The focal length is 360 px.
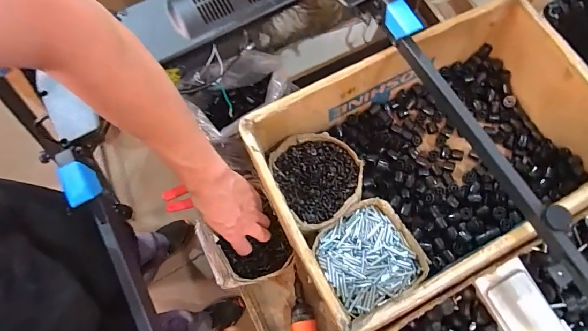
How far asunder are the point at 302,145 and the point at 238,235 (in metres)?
0.194

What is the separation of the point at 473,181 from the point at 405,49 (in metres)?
0.281

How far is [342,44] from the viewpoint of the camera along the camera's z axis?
39.79 inches

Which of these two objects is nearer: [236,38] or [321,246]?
[321,246]

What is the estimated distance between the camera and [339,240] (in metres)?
0.578

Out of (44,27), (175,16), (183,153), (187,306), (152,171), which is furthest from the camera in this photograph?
(152,171)

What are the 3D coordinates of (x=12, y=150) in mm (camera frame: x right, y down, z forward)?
(-934, -47, 1349)

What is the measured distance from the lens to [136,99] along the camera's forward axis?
1.287 ft

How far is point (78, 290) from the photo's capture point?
24.89 inches

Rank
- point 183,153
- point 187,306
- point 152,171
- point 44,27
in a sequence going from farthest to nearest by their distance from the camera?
1. point 152,171
2. point 187,306
3. point 183,153
4. point 44,27

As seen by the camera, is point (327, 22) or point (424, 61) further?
point (327, 22)

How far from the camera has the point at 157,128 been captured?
42.6 centimetres

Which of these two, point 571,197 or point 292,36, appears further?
point 292,36

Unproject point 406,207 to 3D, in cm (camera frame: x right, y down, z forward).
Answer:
(20.2, 7.4, 62.3)

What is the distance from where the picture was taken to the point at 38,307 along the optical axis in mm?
553

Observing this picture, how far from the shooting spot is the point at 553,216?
0.394 m

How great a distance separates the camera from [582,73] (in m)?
0.525

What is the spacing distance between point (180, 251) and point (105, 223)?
937 mm

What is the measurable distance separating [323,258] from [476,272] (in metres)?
0.225

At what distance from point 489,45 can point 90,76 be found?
666 mm

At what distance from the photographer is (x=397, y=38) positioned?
534mm

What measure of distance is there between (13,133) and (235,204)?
1.196 m

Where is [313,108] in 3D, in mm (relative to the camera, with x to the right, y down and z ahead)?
(34, -92, 602)
